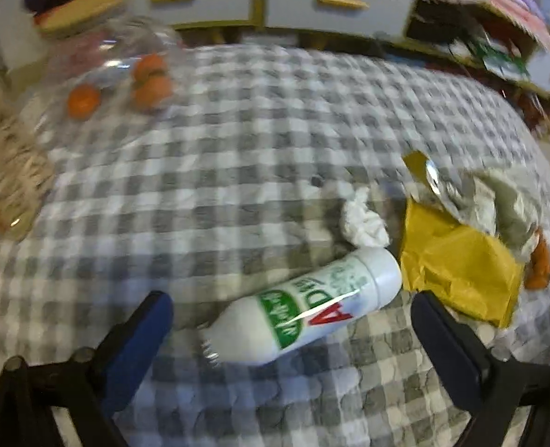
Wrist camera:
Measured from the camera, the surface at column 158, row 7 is 510 millimetres away.
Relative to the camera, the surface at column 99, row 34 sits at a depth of 153 millimetres.
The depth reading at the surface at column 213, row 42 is 654 millimetres.
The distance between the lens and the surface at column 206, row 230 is 193 millimetres.
